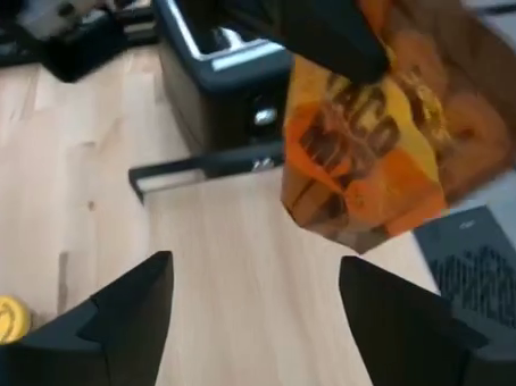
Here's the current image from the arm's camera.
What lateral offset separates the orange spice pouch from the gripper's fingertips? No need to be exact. Roughly 0.04m to the right for the orange spice pouch.
